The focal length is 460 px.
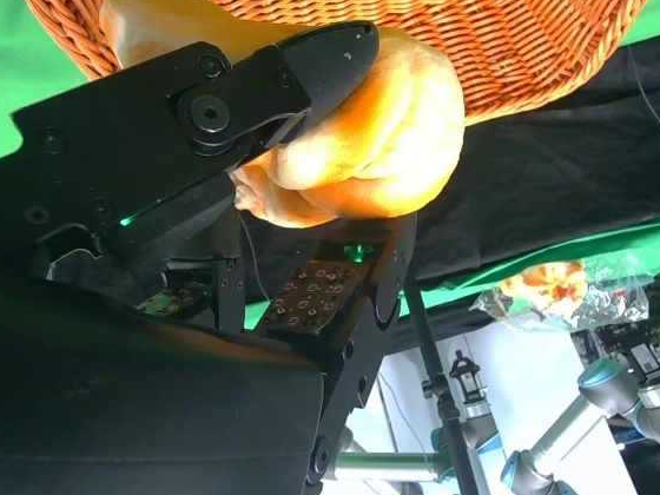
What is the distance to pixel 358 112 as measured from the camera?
10.6 cm

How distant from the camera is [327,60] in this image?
94mm

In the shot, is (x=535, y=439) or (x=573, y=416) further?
(x=535, y=439)

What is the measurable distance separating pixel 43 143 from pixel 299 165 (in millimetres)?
56

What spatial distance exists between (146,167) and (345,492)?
196.4cm

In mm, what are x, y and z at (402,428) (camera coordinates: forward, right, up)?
(1769, 280, -701)

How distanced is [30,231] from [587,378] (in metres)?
1.50

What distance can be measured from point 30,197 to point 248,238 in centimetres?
74.1

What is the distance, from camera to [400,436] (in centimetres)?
176.5

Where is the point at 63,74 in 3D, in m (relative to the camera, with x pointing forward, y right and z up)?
(0.296, -0.174, 0.113)

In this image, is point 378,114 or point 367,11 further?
point 367,11

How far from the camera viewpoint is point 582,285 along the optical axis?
800mm

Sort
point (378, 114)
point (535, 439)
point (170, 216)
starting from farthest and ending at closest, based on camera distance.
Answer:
1. point (535, 439)
2. point (378, 114)
3. point (170, 216)

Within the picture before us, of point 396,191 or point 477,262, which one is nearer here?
point 396,191

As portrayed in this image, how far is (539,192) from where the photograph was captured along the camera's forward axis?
772mm

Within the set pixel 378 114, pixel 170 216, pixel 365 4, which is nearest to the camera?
pixel 170 216

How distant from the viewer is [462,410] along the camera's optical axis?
1.41 metres

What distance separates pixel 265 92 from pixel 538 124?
2.702 feet

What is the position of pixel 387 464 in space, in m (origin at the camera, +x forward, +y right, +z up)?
(1.276, 0.160, -0.609)

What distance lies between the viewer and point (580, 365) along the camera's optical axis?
171.5cm

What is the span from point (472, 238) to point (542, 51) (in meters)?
0.48

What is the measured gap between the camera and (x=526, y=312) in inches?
34.15

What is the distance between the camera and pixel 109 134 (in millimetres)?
72
